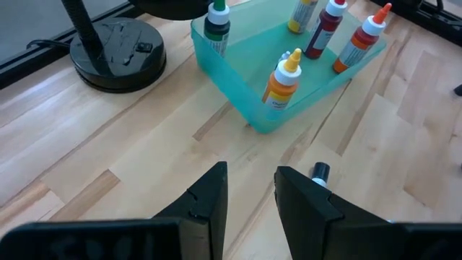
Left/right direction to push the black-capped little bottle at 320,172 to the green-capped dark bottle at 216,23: left.
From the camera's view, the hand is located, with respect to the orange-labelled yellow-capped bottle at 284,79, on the left.
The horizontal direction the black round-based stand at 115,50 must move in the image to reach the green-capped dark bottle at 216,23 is right.
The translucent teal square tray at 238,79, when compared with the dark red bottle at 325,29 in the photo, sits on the left.
